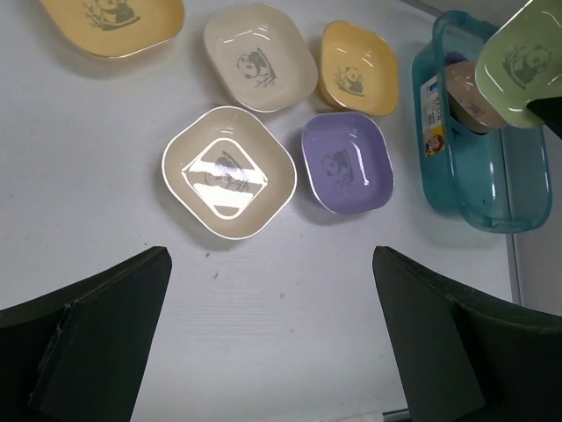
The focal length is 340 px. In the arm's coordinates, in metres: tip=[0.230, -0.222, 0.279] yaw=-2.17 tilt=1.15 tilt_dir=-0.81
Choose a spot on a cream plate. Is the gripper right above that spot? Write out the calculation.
Cream plate: at (226, 169)
Spot straight below the gripper: (178, 277)
Offset right in the picture: about 0.052 m
Offset up in the picture: about 0.135 m
Picture right, in the arm's axes = (cos(yaw), sin(yaw)) = (cos(-2.17), sin(-2.17)) = (-0.564, -0.826)
Picture up, in the arm's axes = (-sin(yaw), cos(yaw)) = (0.826, -0.564)
Move = offset right * picture right + offset up * picture up = 0.052 * (-0.564, -0.826) + 0.135 * (0.826, -0.564) = (0.082, -0.119) m
Goal = tip + move = (0.230, -0.222) + (0.082, -0.119) = (0.312, -0.341) m
Distance to move = sqrt(0.082^2 + (-0.119)^2) = 0.145 m
Lined up (within 0.02 m)? 0.145 >= 0.02, so no
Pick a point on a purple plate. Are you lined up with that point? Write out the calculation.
Purple plate: at (344, 147)
Spot straight below the gripper: (178, 277)
Offset right in the picture: about 0.231 m
Offset up in the picture: about 0.194 m
Picture right, in the arm's axes = (cos(yaw), sin(yaw)) = (cos(-2.17), sin(-2.17)) = (-0.564, -0.826)
Picture up, in the arm's axes = (-sin(yaw), cos(yaw)) = (0.826, -0.564)
Move = offset right * picture right + offset up * picture up = 0.231 * (-0.564, -0.826) + 0.194 * (0.826, -0.564) = (0.030, -0.300) m
Goal = tip + move = (0.230, -0.222) + (0.030, -0.300) = (0.260, -0.522) m
Distance to move = sqrt(0.030^2 + (-0.300)^2) = 0.301 m
Lined up (within 0.02 m)? 0.301 >= 0.02, so no
